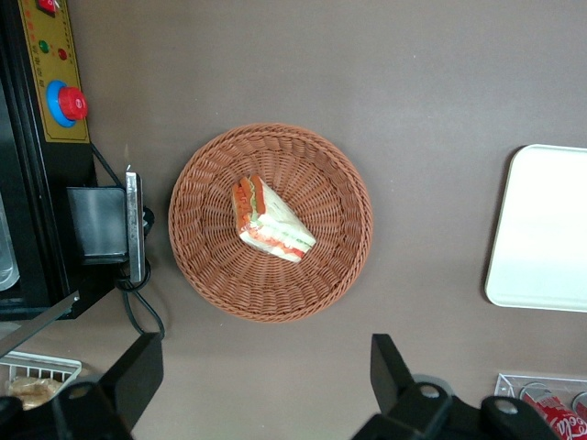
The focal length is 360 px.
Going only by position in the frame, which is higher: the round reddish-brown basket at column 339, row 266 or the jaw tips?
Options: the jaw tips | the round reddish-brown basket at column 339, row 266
the round reddish-brown basket at column 339, row 266
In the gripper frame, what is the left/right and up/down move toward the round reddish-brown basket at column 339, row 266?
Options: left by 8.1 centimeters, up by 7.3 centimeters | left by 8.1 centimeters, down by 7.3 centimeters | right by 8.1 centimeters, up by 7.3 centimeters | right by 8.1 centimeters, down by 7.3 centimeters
right by 8.1 centimeters, down by 7.3 centimeters
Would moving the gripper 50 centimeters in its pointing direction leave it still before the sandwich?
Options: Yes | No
No
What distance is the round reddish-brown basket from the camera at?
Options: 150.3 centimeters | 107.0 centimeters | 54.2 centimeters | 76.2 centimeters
54.2 centimeters
